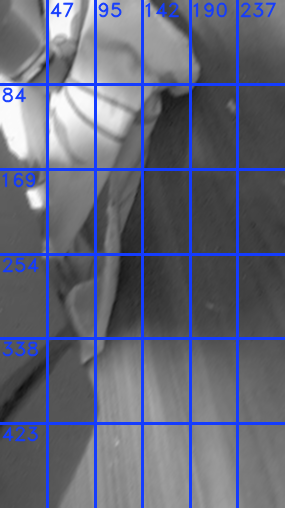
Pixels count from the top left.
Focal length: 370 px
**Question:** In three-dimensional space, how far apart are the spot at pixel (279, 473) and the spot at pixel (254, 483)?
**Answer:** Straight line: 0.4 inches.

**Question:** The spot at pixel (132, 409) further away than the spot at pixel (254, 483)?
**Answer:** yes

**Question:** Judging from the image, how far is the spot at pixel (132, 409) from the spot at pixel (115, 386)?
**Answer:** Around 0.6 inches, point to point.

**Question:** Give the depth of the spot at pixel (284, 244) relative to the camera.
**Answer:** 4.2 inches, roughly.

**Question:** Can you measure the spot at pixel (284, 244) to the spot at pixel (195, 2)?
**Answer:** roughly 4.2 inches

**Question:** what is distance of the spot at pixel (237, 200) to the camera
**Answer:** Around 4.8 inches.

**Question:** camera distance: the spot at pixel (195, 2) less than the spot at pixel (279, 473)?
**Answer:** no

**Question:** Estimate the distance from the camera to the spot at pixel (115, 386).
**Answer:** 7.3 inches from the camera.

